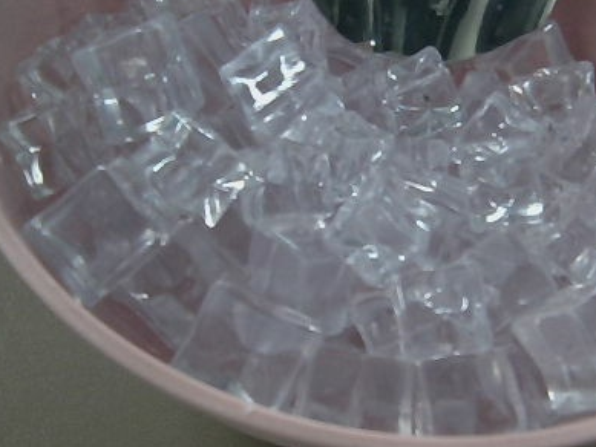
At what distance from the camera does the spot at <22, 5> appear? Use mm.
174 mm.
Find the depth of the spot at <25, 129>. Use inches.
6.5 in.
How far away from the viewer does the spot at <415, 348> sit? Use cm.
16.0 cm.
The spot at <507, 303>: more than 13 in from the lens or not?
No.
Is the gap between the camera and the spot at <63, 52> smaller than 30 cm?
Yes.
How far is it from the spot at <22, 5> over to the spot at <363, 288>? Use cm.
10.4 cm.
